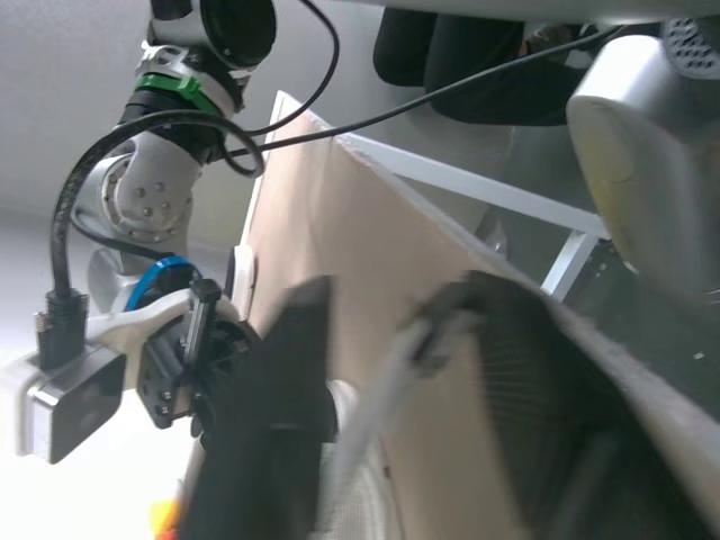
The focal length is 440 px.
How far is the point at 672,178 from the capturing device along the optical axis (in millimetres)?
257

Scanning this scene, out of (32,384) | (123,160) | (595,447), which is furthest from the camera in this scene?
(123,160)

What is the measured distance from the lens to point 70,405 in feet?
0.573

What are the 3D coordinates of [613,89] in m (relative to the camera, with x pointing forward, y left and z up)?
(0.255, -0.146, 0.104)

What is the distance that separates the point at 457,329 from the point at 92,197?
0.224m

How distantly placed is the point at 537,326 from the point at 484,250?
0.072 m

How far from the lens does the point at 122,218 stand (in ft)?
0.809

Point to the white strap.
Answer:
(383, 388)

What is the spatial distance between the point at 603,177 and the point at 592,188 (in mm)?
18

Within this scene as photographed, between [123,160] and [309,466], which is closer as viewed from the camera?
[309,466]

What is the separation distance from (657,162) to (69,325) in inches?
12.29

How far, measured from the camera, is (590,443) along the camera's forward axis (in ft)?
0.204

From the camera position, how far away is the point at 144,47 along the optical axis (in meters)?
0.293

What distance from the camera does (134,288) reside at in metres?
0.239

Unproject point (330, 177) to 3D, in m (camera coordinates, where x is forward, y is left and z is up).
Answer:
(0.337, 0.024, 0.069)

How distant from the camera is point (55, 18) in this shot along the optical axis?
0.916 metres

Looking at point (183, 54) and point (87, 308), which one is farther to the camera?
point (183, 54)

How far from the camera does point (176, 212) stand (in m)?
0.264
